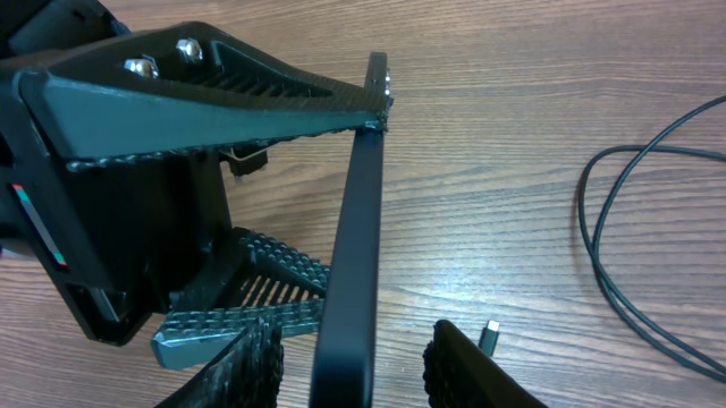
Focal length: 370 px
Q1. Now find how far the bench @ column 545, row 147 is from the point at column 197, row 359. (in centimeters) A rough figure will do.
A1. 34 centimeters

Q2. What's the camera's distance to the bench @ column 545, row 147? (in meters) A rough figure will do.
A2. 0.35 meters

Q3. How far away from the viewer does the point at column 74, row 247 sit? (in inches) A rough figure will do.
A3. 4 inches

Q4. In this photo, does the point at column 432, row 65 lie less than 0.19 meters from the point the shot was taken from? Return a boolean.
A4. False

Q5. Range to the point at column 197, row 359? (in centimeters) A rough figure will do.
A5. 14 centimeters

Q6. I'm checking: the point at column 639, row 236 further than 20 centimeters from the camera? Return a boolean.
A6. True

